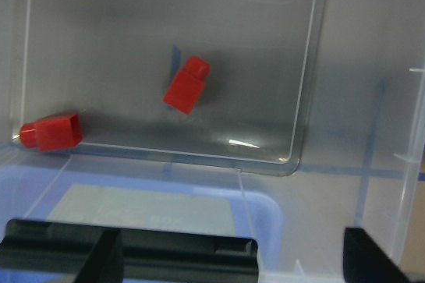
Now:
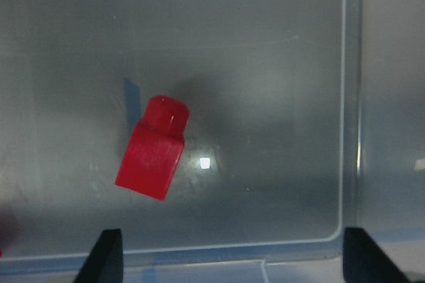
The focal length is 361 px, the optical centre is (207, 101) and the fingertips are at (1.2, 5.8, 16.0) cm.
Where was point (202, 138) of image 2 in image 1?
[214, 88]
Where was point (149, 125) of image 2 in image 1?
[186, 71]
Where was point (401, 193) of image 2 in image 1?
[331, 142]
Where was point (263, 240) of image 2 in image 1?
[242, 156]
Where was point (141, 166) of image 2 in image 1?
[179, 92]
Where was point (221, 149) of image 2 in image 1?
[225, 95]
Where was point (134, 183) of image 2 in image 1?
[173, 101]
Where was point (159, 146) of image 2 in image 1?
[191, 82]
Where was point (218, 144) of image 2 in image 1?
[223, 92]
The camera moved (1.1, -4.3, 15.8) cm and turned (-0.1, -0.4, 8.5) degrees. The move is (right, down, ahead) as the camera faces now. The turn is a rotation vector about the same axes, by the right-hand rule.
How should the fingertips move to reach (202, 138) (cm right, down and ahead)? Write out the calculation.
In image 1: (214, 88)
Lens distortion: small
Without the rotation = (214, 88) rotated by (0.1, 0.4, -8.5) degrees = (214, 86)
Shift in y = 86 − 138 = -52 px
Pixels from centre = 86 − 101 = -15 px
Depth = (focal length × move down − pixels from centre × move ahead) / shift = (361 × (-4.3) − (-15) × 15.8) / (-52) = (-1552.3 − (-237)) / (-52) = -1315.3 / (-52) = 25.3 cm
Right of the camera = (x − centre x) × depth / focal length = (202 − 207) × 25.3 / 361 = -0.4 cm
Down from the camera = (y − centre y) × depth / focal length = (138 − 101) × 25.3 / 361 = 2.6 cm
From the fingertips = (right, down, depth) − fingertips = (-0.4, 2.6, 25.3) − (1.2, 5.8, 16.0) = (-1.6, -3.2, 9.3) cm
Would the fingertips close on that exact spot? no
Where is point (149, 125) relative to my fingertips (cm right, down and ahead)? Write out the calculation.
In image 1: (186, 71)
Lens distortion: small
Without the rotation = (186, 71) rotated by (0.1, 0.4, -8.5) degrees = (184, 74)
Shift in y = 74 − 125 = -51 px
Pixels from centre = 74 − 101 = -27 px
Depth = (focal length × move down − pixels from centre × move ahead) / shift = (361 × (-4.3) − (-27) × 15.8) / (-51) = (-1552.3 − (-426.6)) / (-51) = -1125.7 / (-51) = 22.1 cm
Right of the camera = (x − centre x) × depth / focal length = (149 − 207) × 22.1 / 361 = -3.6 cm
Down from the camera = (y − centre y) × depth / focal length = (125 − 101) × 22.1 / 361 = 1.5 cm
From the fingertips = (right, down, depth) − fingertips = (-3.6, 1.5, 22.1) − (1.2, 5.8, 16.0) = (-4.8, -4.3, 6.1) cm
Would the fingertips close on that exact spot? no
